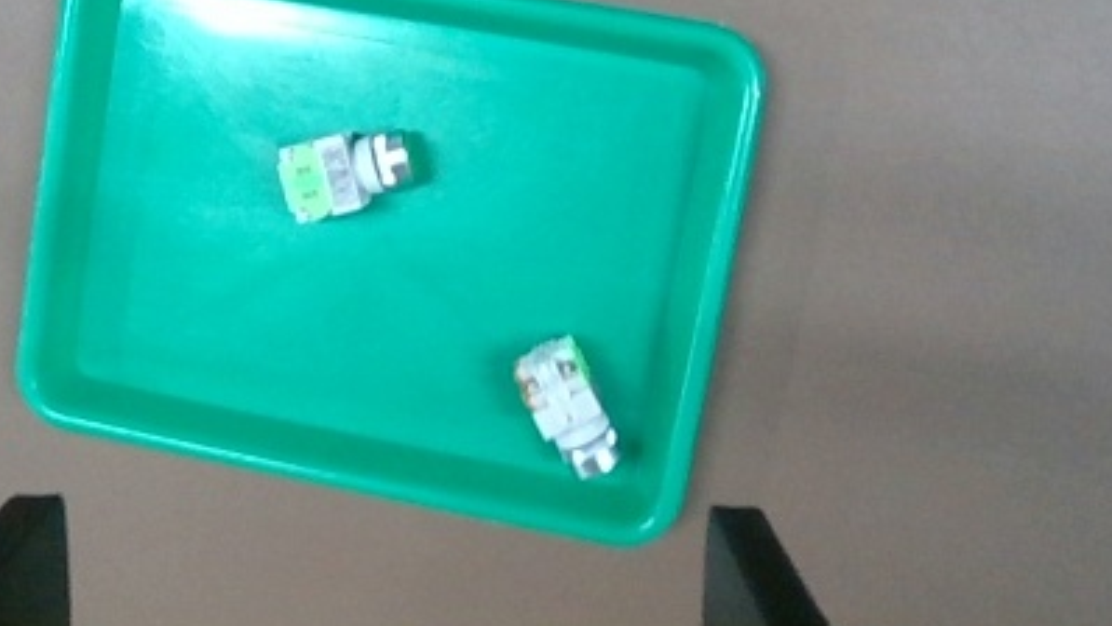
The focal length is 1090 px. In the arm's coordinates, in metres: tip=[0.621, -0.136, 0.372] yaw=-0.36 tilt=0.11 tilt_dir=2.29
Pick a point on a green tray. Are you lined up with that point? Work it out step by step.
Green tray: at (339, 350)
Where the gripper would land: (509, 256)
Gap right in the image ≈ -0.088 m
Gap up in the image ≈ -0.048 m
Image right, in the arm's axes = (cos(yaw), sin(yaw)) = (cos(-0.36), sin(-0.36)) = (0.936, -0.352)
Image up, in the arm's axes = (-sin(yaw), cos(yaw)) = (0.352, 0.936)
Move = gap right × image right + gap up × image up = -0.088 × (0.936, -0.352) + (-0.048) × (0.352, 0.936) = (-0.099, -0.014) m
New position = tip + move = (0.621, -0.136) + (-0.099, -0.014) = (0.522, -0.150) m
Length of the move = √((-0.099)² + (-0.014)²) = 0.100 m
Lined up (within 0.02 m)? 0.100 ≥ 0.02, so no
